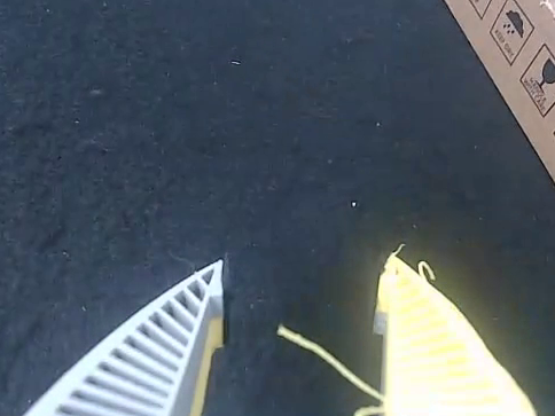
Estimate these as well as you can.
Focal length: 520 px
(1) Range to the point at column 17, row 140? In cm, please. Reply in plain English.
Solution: In camera coordinates, the point at column 17, row 140 has a depth of 23.9 centimetres.
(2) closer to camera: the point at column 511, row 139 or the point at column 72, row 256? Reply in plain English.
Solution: Weighing the point at column 511, row 139 against the point at column 72, row 256 for camera distance, the nearer is the point at column 72, row 256.
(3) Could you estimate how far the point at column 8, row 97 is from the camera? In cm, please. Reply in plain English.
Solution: The point at column 8, row 97 lies at roughly 25.2 centimetres from the camera.
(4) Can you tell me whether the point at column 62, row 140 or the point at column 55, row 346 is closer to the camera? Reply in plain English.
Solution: Depth-wise, of the point at column 62, row 140 and the point at column 55, row 346, the nearer is the point at column 55, row 346.
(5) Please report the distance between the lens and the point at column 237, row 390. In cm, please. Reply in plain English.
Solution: The camera sees the point at column 237, row 390 at a depth of 18.7 centimetres.
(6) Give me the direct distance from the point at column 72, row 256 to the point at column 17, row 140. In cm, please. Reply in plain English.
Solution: The actual distance between the point at column 72, row 256 and the point at column 17, row 140 is close to 6.7 centimetres.
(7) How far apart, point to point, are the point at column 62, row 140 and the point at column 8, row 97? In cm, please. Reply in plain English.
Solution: Going straight from the point at column 62, row 140 to the point at column 8, row 97 covers 3.9 centimetres.
